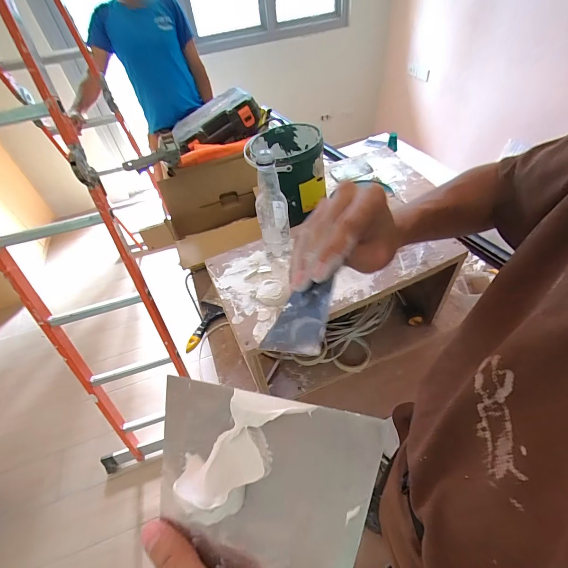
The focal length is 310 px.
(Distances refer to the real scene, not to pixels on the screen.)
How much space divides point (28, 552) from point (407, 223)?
5.548ft

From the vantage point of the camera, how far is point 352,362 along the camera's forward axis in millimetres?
685

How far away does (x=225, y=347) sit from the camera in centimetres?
75.3

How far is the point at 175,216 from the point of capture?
3.192 ft

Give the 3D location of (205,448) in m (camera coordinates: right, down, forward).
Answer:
(-0.049, 0.103, 0.194)

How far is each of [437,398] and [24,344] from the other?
7.117ft

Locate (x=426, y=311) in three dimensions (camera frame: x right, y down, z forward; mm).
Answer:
(333, 65, 729)

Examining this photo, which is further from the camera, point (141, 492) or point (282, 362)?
point (141, 492)

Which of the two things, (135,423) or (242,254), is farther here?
(135,423)

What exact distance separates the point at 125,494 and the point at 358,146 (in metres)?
1.788

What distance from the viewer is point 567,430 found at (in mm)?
197

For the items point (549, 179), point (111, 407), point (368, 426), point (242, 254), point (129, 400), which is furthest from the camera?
point (129, 400)

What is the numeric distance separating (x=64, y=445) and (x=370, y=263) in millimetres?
1697

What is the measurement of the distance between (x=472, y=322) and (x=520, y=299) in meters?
0.054

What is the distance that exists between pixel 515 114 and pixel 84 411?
255.8 centimetres

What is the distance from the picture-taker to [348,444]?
6.51 inches

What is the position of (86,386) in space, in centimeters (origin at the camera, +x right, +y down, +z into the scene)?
(-66.3, 34.3, 104.7)

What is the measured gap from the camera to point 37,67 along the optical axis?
71.3 cm

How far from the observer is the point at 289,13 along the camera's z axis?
6.150 feet

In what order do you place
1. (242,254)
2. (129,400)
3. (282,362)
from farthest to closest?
(129,400)
(282,362)
(242,254)

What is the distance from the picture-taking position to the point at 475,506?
26.8 cm

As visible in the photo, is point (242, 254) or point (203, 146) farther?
point (203, 146)

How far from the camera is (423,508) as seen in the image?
315 millimetres
